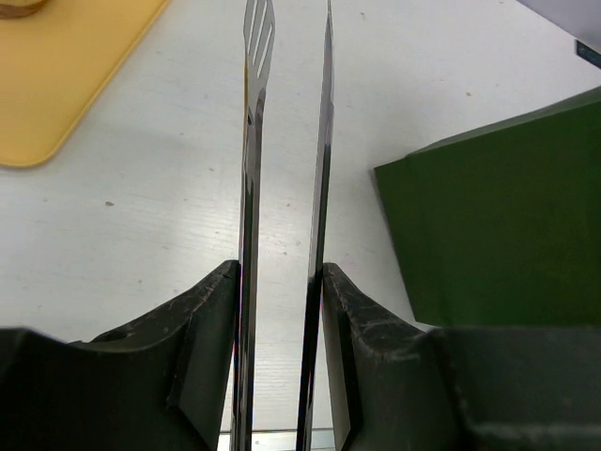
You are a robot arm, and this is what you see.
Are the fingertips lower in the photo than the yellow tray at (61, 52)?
yes
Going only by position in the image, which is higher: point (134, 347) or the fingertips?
the fingertips
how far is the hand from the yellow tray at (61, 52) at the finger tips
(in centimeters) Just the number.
34.6
